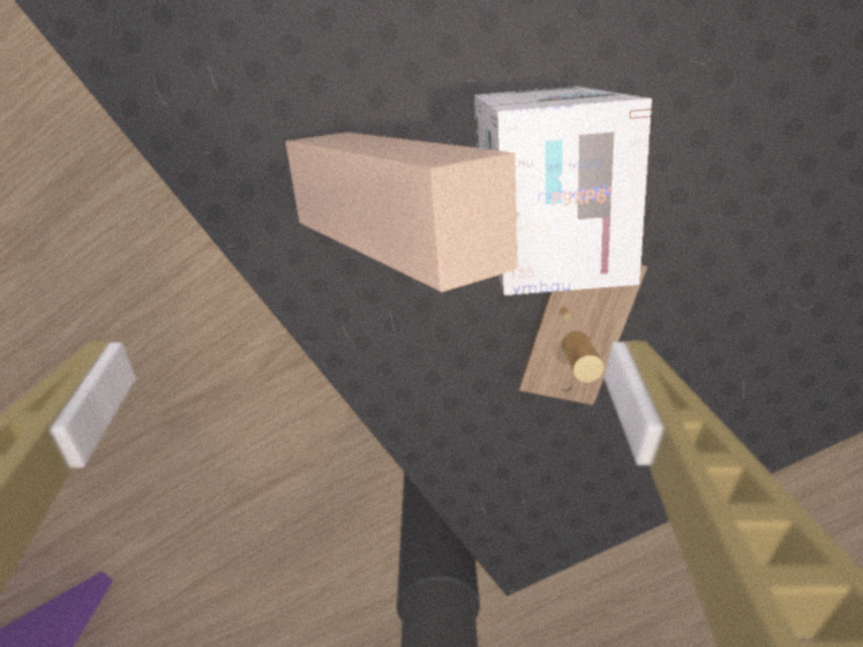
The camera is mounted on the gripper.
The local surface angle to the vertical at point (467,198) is 59 degrees.
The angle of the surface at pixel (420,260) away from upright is 31 degrees.
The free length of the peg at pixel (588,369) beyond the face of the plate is 46 mm.
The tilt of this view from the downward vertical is 24 degrees.
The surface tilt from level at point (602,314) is 0 degrees.
